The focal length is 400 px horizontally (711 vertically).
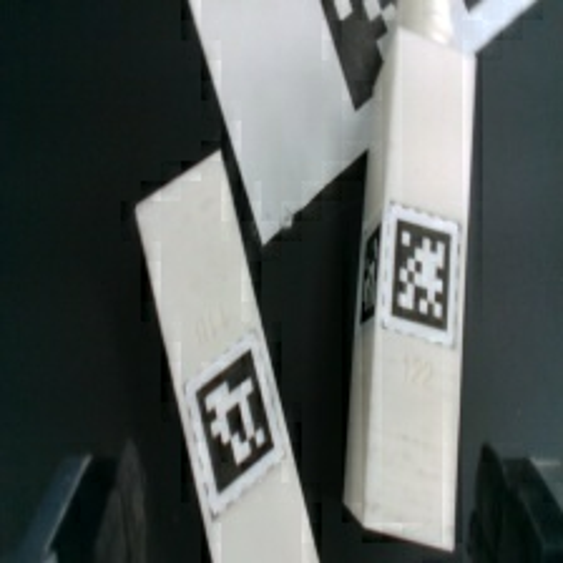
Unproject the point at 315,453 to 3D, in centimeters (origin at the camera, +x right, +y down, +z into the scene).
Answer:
(1.2, 4.0, 15.9)

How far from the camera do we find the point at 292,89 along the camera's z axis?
17.3 cm

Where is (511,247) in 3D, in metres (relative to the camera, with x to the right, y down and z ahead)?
(0.098, -0.007, 0.174)

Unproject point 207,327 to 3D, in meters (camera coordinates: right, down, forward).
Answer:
(-0.026, 0.010, 0.131)

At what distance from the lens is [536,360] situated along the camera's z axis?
6.67 inches

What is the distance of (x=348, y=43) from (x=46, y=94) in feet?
0.42

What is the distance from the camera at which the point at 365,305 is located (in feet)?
0.49

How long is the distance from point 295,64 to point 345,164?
0.109 feet

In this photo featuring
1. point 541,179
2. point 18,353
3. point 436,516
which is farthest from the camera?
point 541,179

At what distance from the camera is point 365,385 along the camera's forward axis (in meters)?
0.14

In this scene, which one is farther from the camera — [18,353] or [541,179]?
[541,179]

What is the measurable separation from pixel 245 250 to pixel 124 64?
0.07 m

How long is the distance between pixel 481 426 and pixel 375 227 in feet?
0.22

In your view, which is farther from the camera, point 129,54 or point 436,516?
point 129,54

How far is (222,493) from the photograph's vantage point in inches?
4.98

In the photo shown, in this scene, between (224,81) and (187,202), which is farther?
(224,81)

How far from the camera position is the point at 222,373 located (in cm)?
13.0

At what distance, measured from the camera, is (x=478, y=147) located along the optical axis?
0.18 metres

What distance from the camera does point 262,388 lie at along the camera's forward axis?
13.1cm

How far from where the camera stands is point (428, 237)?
0.14 meters

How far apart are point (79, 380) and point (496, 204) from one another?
0.18 meters

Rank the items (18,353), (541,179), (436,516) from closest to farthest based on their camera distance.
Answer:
1. (436,516)
2. (18,353)
3. (541,179)

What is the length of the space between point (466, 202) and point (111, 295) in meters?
0.14
